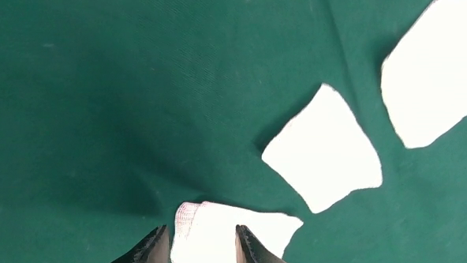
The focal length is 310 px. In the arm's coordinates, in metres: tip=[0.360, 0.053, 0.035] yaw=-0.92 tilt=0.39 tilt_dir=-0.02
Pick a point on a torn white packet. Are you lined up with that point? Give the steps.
Torn white packet: at (424, 73)
Going straight down, the gripper lands at: (195, 208)
Gap right in the image ≈ 0.117 m
Gap up in the image ≈ 0.065 m
Image right, in the arm's axes = (cos(yaw), sin(yaw)) = (cos(-0.92), sin(-0.92)) = (0.606, -0.796)
Image up, in the arm's axes = (-sin(yaw), cos(yaw)) = (0.796, 0.606)
Move = gap right · image right + gap up · image up = 0.117 · (0.606, -0.796) + 0.065 · (0.796, 0.606) = (0.123, -0.054) m
Goal = tip + move = (0.360, 0.053) + (0.123, -0.054) = (0.483, -0.001) m
Distance to move = √(0.123² + (-0.054)²) = 0.134 m
Lined up (within 0.02 m)? 0.134 ≥ 0.02, so no
